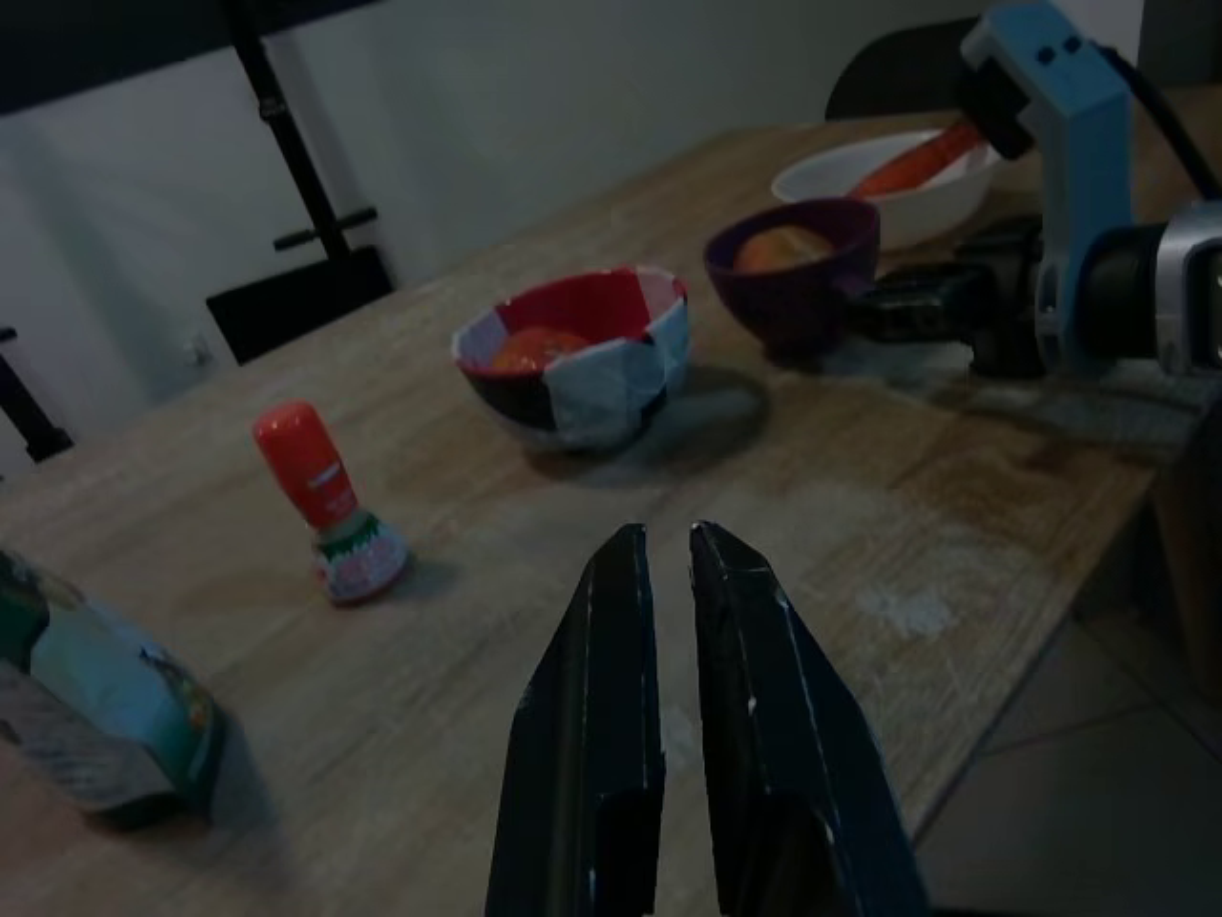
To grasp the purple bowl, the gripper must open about 3 inches.
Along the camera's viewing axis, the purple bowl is 16 inches out.
